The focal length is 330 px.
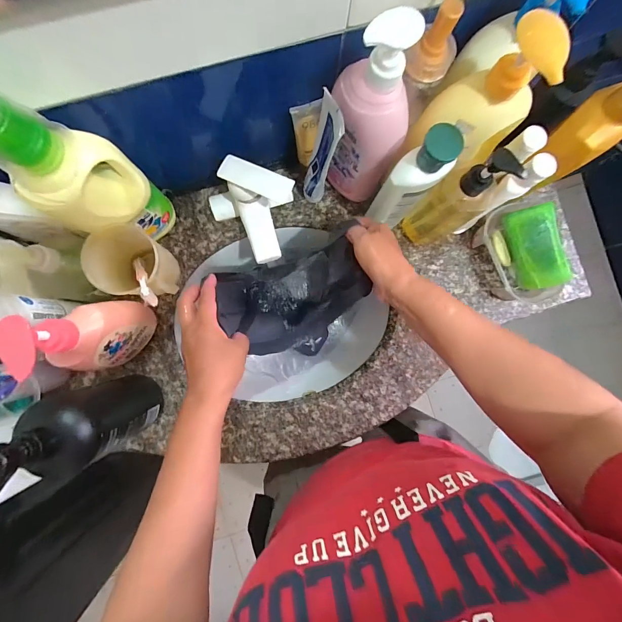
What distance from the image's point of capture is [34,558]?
1.690 ft

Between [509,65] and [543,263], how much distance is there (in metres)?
0.283

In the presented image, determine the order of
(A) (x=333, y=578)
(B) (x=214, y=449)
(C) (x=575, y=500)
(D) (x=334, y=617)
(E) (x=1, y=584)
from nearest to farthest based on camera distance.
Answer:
1. (D) (x=334, y=617)
2. (A) (x=333, y=578)
3. (C) (x=575, y=500)
4. (B) (x=214, y=449)
5. (E) (x=1, y=584)

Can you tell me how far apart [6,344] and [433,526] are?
37.6cm

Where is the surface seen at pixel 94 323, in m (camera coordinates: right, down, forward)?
(-0.247, 0.015, 0.376)

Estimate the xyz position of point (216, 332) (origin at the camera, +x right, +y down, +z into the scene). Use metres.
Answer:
(-0.109, 0.025, 0.380)

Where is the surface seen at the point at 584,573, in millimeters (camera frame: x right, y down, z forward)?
(136, 131, 164)

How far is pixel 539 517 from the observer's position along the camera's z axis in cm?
20.1

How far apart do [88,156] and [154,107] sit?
0.389 ft

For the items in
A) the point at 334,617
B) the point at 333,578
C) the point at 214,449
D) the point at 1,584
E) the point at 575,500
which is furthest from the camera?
the point at 1,584

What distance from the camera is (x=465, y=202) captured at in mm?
410

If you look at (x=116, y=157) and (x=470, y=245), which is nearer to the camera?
(x=116, y=157)

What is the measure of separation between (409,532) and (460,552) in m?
0.034

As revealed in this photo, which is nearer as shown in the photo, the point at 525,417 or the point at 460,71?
the point at 525,417

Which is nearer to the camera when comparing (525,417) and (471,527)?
(471,527)

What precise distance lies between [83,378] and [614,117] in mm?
745

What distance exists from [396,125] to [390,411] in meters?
0.399

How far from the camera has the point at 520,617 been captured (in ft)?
0.530

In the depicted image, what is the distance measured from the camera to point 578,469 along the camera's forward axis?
10.33 inches

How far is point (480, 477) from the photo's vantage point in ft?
0.812

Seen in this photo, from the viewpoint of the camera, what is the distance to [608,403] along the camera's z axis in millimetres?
277

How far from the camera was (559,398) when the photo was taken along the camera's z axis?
0.942 feet

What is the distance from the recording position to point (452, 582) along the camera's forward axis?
0.186m
